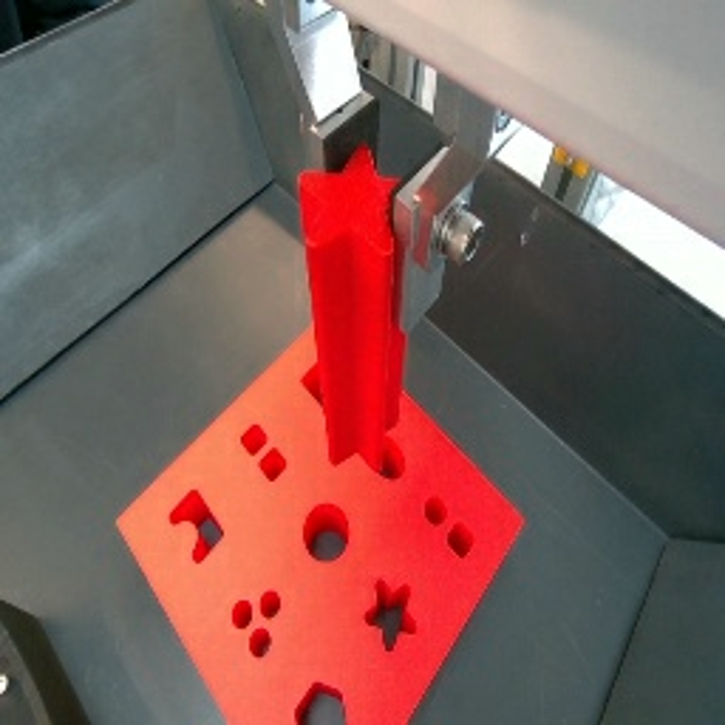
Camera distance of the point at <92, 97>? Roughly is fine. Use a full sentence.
The z-distance from the camera to the point at <92, 97> is 45 centimetres.
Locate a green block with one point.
The camera can't see the green block from here.
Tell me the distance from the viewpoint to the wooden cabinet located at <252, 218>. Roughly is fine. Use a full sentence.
I can't tell, because I don't see any wooden cabinet.
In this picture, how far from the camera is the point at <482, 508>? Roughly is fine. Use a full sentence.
The point at <482, 508> sits 36 centimetres from the camera.
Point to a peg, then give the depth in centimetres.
<355, 312>, 14 centimetres
